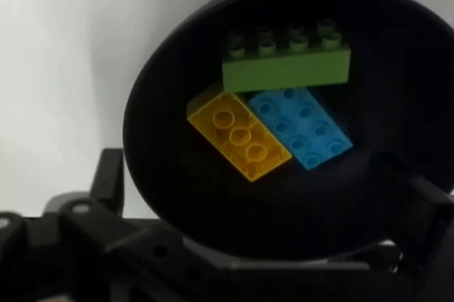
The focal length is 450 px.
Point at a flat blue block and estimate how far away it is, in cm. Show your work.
Location: (302, 127)
Edge pixels: (279, 141), (321, 104)
Apparent size = sqrt((321 - 279)^2 + (141 - 104)^2) = 56 px
Actual size ≈ 3.1 cm
Depth = focal length * actual size / apparent size = 450 * 3.1 / 56 = 24.9 cm
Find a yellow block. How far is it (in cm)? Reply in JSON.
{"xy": [238, 135], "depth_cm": 26.0}
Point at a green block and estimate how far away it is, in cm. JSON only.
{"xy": [287, 69], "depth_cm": 21.7}
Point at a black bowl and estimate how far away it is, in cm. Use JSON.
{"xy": [427, 103], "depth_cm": 22.2}
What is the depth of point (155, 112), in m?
0.26
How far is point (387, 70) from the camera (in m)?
0.24
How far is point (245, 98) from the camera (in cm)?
24.6
